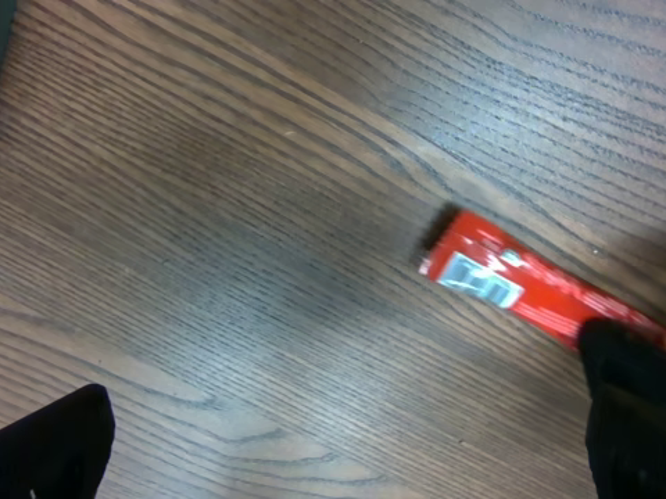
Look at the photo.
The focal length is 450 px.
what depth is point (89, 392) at The z-distance from the camera to point (89, 392) is 0.091 m.
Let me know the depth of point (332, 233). The depth of point (332, 233) is 0.206 m.
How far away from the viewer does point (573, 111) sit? From where the picture was taken, point (573, 111) is about 0.184 m away.
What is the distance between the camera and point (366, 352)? The camera is separated from point (366, 352) by 0.223 m.
